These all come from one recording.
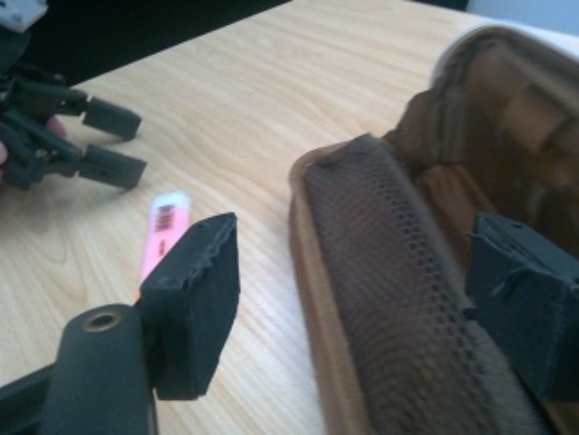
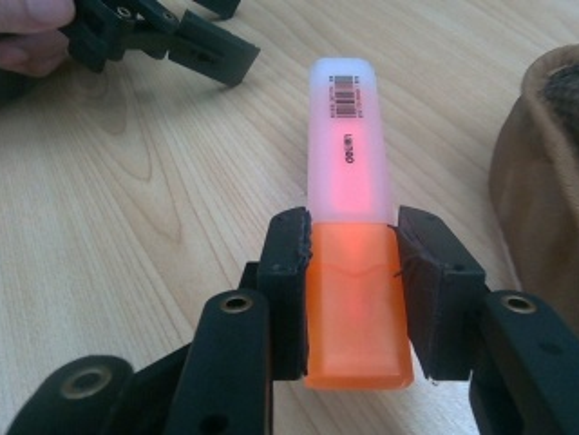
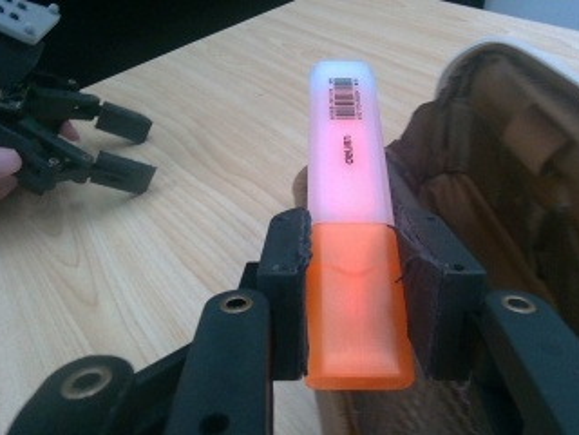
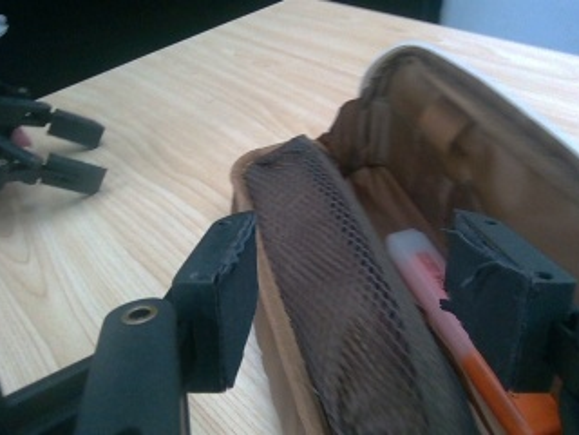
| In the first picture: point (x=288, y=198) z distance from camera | 27.1 cm |
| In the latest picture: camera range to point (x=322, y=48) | 47.5 cm |
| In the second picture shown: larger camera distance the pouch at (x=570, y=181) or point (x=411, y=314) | the pouch at (x=570, y=181) |
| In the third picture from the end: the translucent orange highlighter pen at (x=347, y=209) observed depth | 9.5 cm |
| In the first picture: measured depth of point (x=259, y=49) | 46.2 cm |
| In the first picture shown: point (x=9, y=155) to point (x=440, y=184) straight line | 26.4 cm |
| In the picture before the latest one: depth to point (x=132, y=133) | 35.2 cm |
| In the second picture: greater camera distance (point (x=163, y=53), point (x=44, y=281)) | point (x=163, y=53) |
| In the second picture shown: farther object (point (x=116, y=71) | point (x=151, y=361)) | point (x=116, y=71) |
